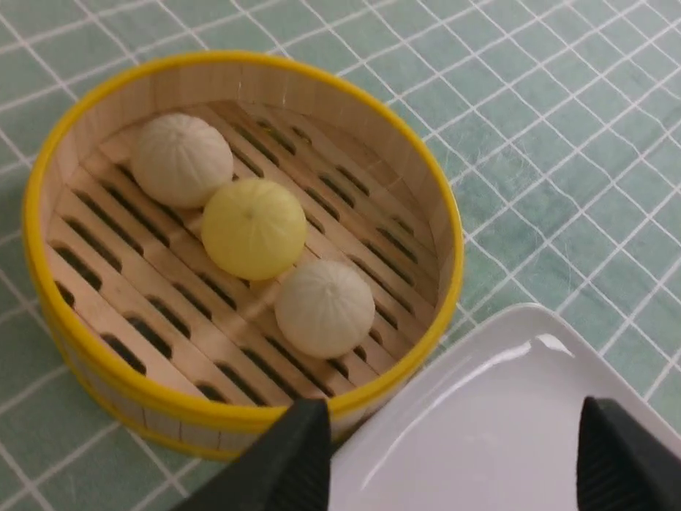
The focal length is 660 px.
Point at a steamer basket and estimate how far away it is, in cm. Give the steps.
Pixel: (181, 357)
Opposite edges: (39, 294), (453, 200)
Span in pixels = sqrt((453 - 39)^2 + (294 - 200)^2) = 425 px
Physical span: about 21.9 cm
Depth = focal length * physical span / span in pixels = 660 * 21.9 / 425 = 34.0 cm
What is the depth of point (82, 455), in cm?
32.2
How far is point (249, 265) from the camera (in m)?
0.352
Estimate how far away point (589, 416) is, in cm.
10.9
